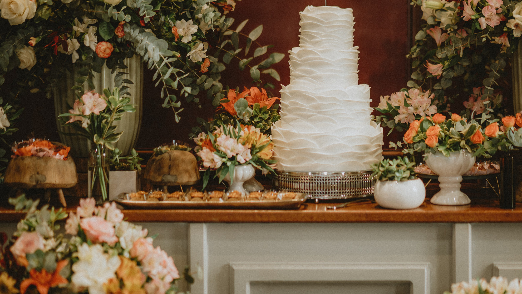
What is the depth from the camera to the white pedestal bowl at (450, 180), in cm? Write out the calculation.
Edges: (451, 152), (451, 205)
Actual span across the view ~ 13.2 cm
Span in the image = 205 - 152 = 53 px
Focal length ~ 1440 px
Distance = focal length * actual span / span in the image = 1440 * 13.2 / 53 = 358.6 cm
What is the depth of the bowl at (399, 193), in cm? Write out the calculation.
Edges: (374, 196), (425, 193)
Actual span across the view ~ 11.4 cm
Span in the image = sqrt((425 - 374)**2 + (196 - 193)**2) = 51 px
Distance = focal length * actual span / span in the image = 1440 * 11.4 / 51 = 321.9 cm
